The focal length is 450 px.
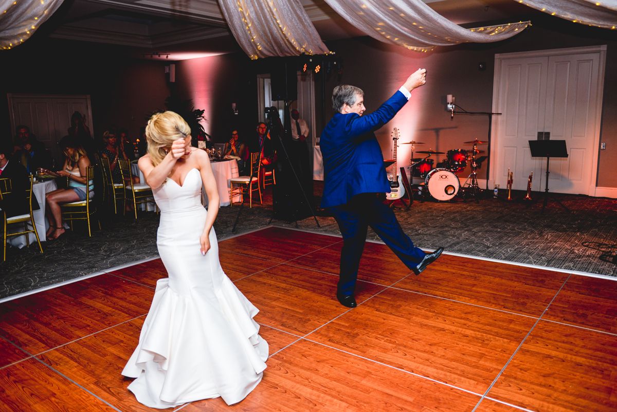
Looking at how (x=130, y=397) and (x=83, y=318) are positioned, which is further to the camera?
(x=83, y=318)

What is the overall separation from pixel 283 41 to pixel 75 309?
3406mm

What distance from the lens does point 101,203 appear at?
22.2 ft

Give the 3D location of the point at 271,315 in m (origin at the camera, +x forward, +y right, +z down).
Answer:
(3.34, -0.28, 0.81)

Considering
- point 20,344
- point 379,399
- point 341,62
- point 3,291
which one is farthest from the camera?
point 341,62

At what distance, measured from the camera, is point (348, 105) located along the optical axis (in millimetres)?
3213

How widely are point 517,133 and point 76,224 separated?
26.1ft

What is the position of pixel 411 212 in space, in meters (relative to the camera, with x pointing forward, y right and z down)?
(7.21, 1.66, 0.11)

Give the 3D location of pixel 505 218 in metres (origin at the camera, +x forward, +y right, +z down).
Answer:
(6.55, 2.88, 0.19)

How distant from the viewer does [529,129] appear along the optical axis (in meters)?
8.59

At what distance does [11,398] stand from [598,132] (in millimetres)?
9015

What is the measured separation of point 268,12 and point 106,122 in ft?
32.7

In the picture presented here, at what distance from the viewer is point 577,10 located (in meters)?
2.70

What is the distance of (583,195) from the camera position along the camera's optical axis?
27.1ft

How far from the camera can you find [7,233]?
5297 mm

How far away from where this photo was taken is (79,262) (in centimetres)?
477

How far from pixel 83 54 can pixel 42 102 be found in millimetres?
1698

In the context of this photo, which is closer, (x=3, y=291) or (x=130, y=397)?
(x=130, y=397)

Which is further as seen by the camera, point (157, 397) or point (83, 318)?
point (83, 318)

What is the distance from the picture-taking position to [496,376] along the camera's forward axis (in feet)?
8.05

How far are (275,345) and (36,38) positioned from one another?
10.0 meters

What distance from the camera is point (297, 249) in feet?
16.6

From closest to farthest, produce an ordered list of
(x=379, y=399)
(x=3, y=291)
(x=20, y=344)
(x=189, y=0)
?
1. (x=379, y=399)
2. (x=20, y=344)
3. (x=3, y=291)
4. (x=189, y=0)
